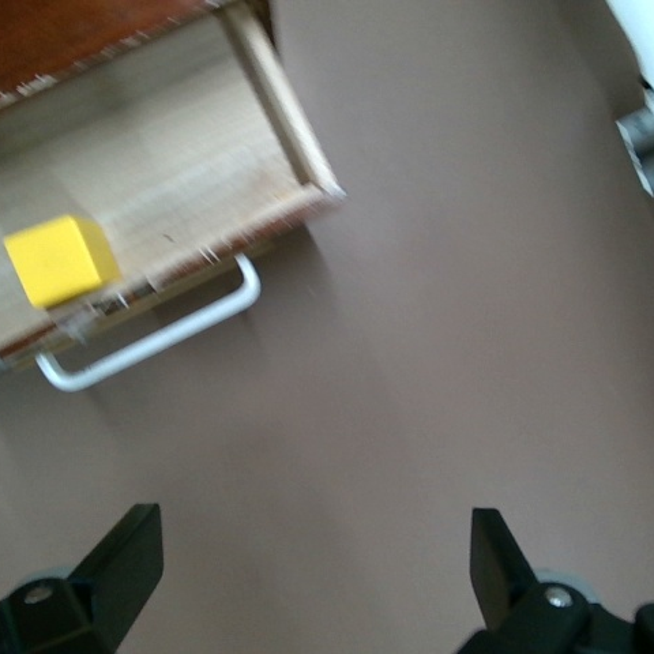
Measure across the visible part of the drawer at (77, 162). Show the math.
Physical span ≈ 15.3 cm
Edges: (44, 76), (136, 312)
Span in the image = √((136 - 44)² + (312 - 76)²) = 253 px
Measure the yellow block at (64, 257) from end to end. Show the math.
Physical span ≈ 6.4 cm
Edges: (18, 275), (107, 241)
Span in the image = √((107 - 18)² + (275 - 241)²) = 95 px
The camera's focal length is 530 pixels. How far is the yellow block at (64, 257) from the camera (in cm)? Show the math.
Depth = focal length × physical span / span in the image = 530 × 6.4 / 95 = 35.7 cm
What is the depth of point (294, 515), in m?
0.547
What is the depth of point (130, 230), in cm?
40.0
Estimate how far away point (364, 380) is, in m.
0.547
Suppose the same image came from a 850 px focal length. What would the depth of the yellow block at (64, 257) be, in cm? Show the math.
Depth = focal length × physical span / span in the image = 850 × 6.4 / 95 = 57.3 cm
